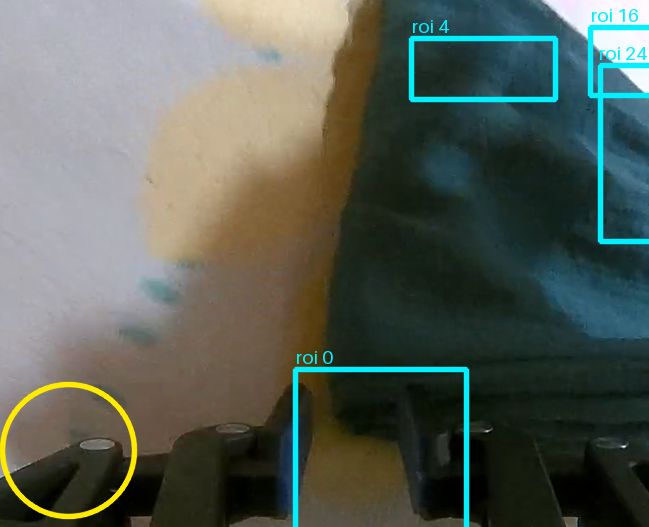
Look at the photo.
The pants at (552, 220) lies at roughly 0.19 m from the camera.
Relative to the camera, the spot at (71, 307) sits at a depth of 0.17 m.
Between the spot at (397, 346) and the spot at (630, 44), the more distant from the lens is the spot at (630, 44).
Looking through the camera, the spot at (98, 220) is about 0.18 m away.
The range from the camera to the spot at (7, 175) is 0.18 m.
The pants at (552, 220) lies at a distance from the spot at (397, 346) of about 0.07 m.
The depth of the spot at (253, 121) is 0.23 m.
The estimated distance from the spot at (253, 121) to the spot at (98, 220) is 0.07 m.
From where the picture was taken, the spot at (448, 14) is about 0.24 m away.
